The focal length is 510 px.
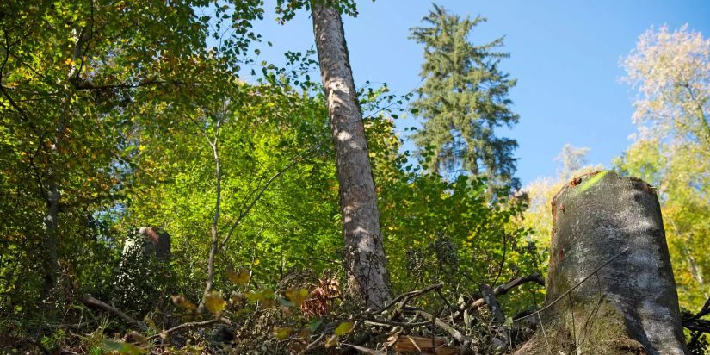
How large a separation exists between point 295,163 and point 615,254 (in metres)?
8.67

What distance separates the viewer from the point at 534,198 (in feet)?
150

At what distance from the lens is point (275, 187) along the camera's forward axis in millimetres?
13379

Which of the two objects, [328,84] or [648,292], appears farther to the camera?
[328,84]

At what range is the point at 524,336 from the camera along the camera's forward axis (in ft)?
10.2

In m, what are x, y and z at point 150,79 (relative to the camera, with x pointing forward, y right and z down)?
(7.83, -3.12, -1.49)

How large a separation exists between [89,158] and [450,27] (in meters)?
23.4

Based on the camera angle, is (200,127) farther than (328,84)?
Yes

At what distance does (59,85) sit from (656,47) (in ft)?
101

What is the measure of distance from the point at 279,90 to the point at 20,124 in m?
5.61

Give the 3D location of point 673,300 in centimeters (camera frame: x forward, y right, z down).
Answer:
(275, 174, 67)

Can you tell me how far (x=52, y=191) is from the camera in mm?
7307

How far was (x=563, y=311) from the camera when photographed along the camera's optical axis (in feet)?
9.29

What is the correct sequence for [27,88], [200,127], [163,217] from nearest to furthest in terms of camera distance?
[27,88] → [200,127] → [163,217]

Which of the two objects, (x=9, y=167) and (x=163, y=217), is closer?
(x=9, y=167)

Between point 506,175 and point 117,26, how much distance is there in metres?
20.0

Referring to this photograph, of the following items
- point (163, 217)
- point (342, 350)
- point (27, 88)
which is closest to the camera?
point (342, 350)

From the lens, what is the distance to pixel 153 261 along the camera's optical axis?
264 inches

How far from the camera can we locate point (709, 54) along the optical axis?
26.9 metres

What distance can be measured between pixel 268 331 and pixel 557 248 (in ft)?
6.54

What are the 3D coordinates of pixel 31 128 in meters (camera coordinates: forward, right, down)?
(5.97, -3.74, -0.56)

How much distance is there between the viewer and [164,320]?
3287 mm

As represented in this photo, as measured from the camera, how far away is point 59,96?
19.2 ft
